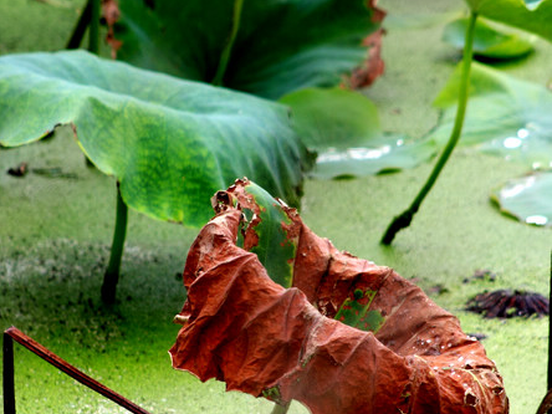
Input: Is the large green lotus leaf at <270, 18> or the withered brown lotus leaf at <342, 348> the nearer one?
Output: The withered brown lotus leaf.
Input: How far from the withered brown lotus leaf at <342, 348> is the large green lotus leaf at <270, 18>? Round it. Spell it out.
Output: Four feet.
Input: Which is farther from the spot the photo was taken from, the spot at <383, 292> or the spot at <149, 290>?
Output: The spot at <149, 290>.
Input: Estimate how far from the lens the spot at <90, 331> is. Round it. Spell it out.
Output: Seven feet.
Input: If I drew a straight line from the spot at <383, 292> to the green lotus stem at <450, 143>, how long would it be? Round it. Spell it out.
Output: Two feet.
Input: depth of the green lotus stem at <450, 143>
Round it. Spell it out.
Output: Seven feet.
